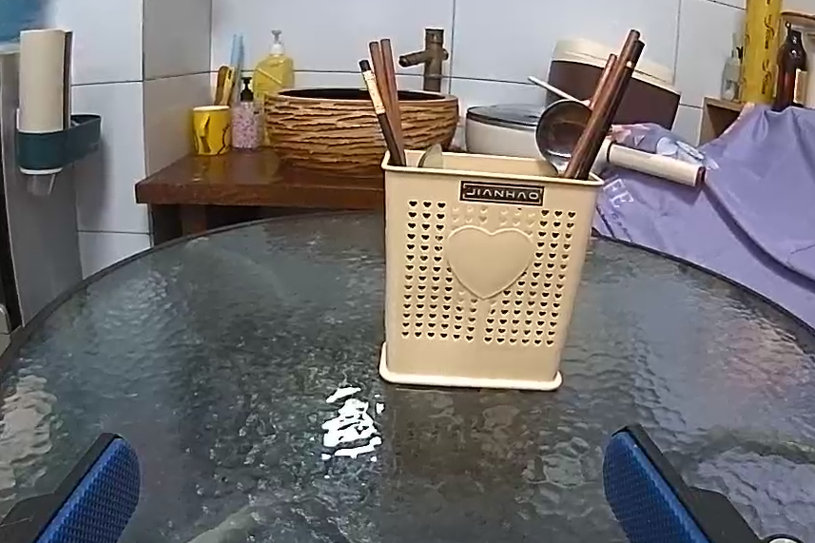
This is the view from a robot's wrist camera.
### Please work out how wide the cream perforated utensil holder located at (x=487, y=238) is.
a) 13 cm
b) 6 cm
a

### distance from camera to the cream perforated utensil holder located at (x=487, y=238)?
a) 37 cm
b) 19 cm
a

